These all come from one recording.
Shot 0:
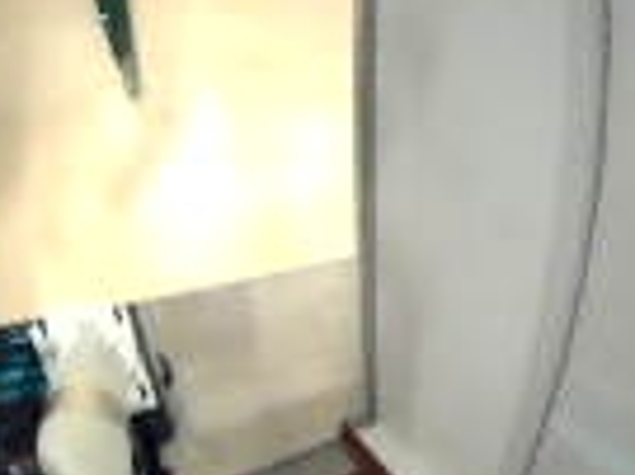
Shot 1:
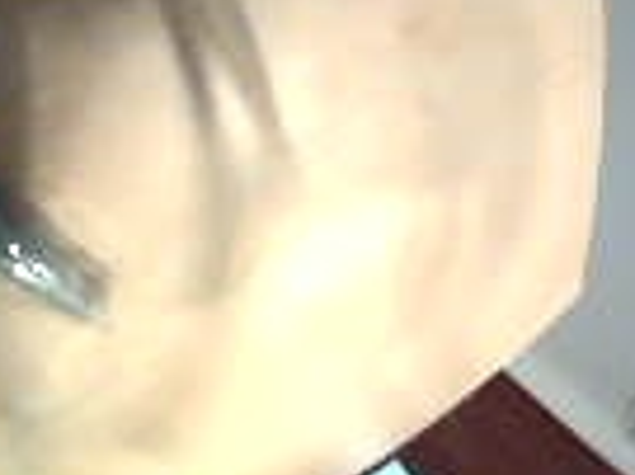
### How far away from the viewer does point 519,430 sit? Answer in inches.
Point 519,430 sits about 49.4 inches away.

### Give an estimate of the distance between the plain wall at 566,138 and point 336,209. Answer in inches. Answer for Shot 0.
That's roughly 19.8 inches.

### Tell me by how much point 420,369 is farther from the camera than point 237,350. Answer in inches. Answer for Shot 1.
Approximately 2.3 inches.

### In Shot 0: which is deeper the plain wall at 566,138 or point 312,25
The more distant is the plain wall at 566,138.

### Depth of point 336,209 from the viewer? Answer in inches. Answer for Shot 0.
About 19.1 inches.

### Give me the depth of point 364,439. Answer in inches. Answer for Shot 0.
Roughly 58.0 inches from the viewpoint.

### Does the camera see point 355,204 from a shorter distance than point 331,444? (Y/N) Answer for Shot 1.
Y

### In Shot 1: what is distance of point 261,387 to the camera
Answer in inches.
Around 5.9 inches.

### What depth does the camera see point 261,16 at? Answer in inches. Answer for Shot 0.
The depth is 14.6 inches.

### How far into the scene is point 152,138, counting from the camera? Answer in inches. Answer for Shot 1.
The camera is 3.6 inches from point 152,138.

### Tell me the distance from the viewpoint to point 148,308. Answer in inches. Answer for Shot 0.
Around 44.0 inches.

